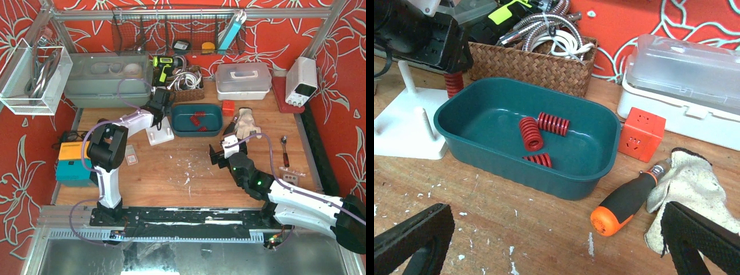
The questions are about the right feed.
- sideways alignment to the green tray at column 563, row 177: 5 mm to the right
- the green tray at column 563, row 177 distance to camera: 243 mm
